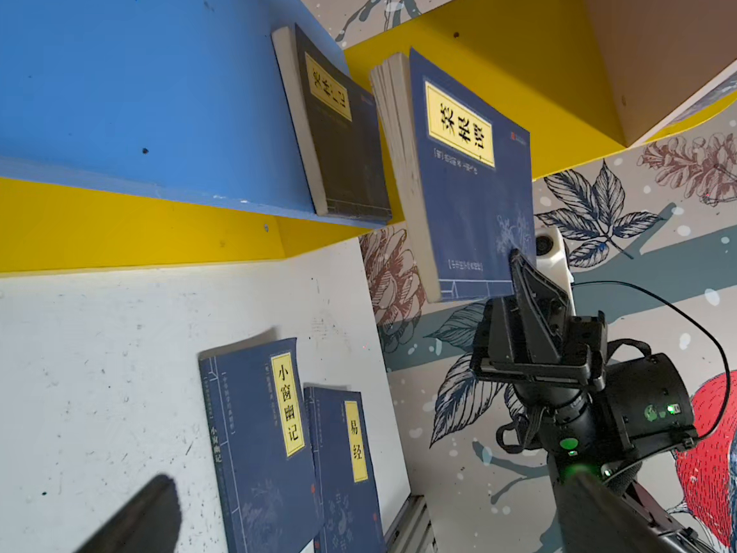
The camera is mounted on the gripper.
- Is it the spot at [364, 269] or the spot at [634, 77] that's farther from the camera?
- Checking the spot at [364, 269] against the spot at [634, 77], the farther from the camera turns out to be the spot at [364, 269].
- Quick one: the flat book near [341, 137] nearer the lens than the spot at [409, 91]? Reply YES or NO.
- NO
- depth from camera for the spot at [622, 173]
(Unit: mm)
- The image puts the spot at [622, 173] at a depth of 732 mm.
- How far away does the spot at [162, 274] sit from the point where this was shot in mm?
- The estimated depth of the spot at [162, 274] from the camera is 354 mm.
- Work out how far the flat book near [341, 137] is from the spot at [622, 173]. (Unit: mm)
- The direct distance between the flat book near [341, 137] and the spot at [622, 173] works out to 593 mm.
